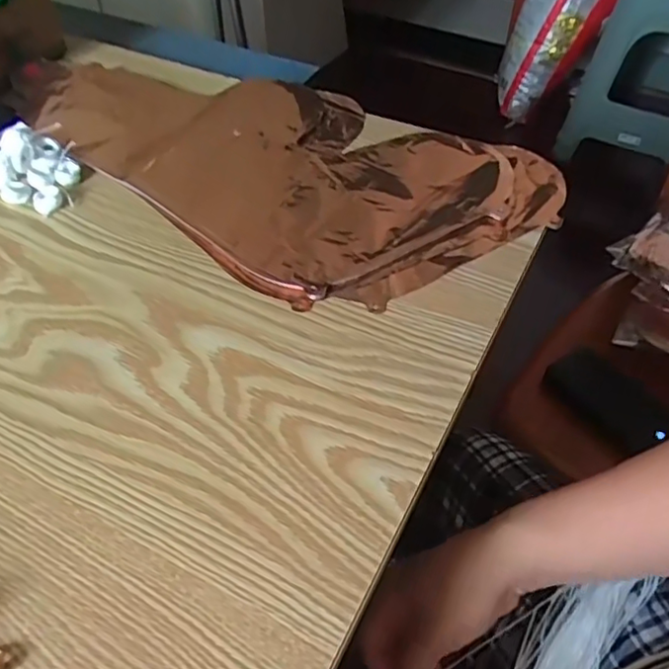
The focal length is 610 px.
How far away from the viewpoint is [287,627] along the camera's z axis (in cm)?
26.7

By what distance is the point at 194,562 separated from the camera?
28.8cm

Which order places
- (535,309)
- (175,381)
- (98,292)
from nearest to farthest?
(175,381) → (98,292) → (535,309)

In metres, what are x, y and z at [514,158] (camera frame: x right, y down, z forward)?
(0.146, -0.143, 0.493)

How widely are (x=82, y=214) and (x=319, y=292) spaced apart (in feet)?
0.673

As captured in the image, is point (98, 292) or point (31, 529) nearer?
point (31, 529)

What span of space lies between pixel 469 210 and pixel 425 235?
0.044 m

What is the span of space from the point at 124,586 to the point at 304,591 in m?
0.084

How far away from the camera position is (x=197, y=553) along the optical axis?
0.956ft

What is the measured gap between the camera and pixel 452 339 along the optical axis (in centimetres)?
37.2

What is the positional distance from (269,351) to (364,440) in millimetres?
85

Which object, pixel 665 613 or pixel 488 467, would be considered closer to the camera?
pixel 665 613

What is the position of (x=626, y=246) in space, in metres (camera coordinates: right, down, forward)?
(0.380, -0.115, 0.792)

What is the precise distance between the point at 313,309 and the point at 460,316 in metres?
0.094

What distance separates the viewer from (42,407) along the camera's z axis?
1.147 feet

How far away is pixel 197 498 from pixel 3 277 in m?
0.231

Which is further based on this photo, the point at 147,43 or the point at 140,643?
the point at 147,43

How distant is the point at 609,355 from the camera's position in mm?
771

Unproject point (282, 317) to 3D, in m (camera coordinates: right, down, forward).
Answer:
(-0.033, -0.011, 0.390)

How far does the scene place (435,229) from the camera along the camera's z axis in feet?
1.430

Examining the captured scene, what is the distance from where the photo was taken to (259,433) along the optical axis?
1.099 feet

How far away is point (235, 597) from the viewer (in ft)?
0.909

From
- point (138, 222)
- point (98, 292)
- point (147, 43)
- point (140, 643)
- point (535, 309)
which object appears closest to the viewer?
point (140, 643)
